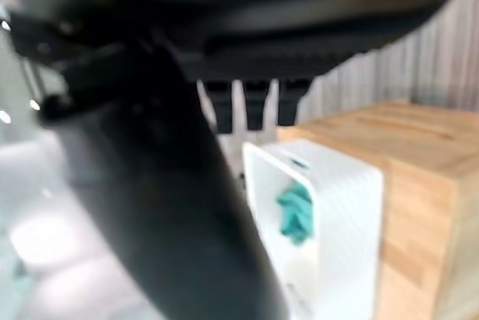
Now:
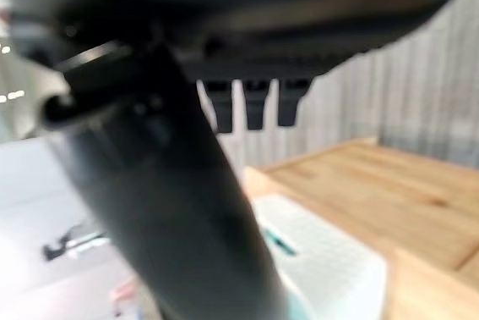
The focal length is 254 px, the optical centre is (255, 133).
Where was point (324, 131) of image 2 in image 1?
[360, 98]
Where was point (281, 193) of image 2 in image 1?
[306, 136]
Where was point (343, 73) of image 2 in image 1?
hidden
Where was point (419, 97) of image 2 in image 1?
[448, 54]
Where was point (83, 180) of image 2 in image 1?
on the gripper
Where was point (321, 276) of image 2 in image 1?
[325, 177]
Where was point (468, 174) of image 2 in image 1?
out of view
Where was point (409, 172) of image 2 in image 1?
[427, 119]
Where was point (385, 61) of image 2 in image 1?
hidden
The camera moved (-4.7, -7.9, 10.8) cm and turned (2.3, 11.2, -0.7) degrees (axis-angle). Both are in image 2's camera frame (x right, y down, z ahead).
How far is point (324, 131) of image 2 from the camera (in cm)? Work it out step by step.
In image 1: (360, 98)
Lens distortion: small
Without the rotation = (360, 98) rotated by (-2.3, -11.2, 0.7) degrees = (306, 111)
Parallax in y = 111 − 131 = -20 px
Pixels from centre = 111 − 133 = -22 px
Depth = (focal length × move down − pixels from centre × move ahead) ÷ parallax = (254 × (-7.9) − (-22) × 10.8) ÷ (-20) = (-2006.6 − (-237.6)) ÷ (-20) = -1769 ÷ (-20) = 88.5 cm
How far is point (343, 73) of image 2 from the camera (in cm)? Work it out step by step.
In image 1: hidden, so can't triangulate
Estimated depth ≈ 78.8 cm
